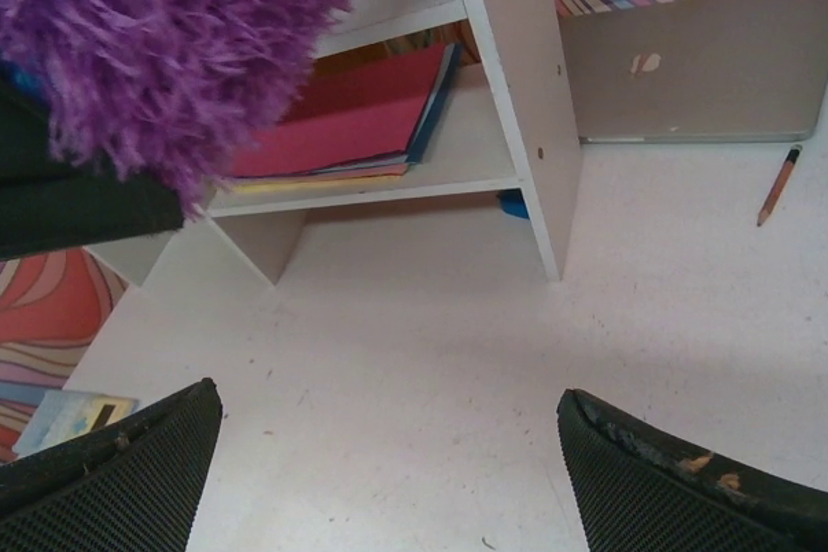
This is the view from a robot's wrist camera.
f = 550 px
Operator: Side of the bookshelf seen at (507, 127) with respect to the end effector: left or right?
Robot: Easy: right.
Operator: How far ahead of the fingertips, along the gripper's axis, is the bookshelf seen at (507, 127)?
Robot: Something like 24.3 centimeters.
